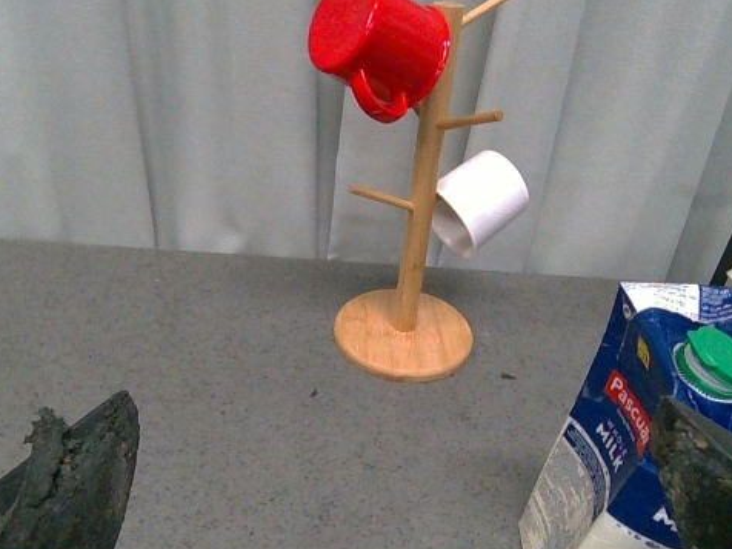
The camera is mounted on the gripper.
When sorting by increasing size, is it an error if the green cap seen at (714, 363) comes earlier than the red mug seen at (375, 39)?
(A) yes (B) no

(B) no

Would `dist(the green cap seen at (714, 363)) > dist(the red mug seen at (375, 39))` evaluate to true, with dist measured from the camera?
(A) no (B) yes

(A) no

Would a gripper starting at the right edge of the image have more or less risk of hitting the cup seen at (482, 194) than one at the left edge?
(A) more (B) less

(A) more

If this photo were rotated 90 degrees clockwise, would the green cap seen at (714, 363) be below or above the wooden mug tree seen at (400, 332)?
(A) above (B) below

(B) below

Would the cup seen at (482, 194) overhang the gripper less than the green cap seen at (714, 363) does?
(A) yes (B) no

(B) no

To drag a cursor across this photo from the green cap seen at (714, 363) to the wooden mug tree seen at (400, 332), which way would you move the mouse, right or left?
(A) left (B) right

(A) left

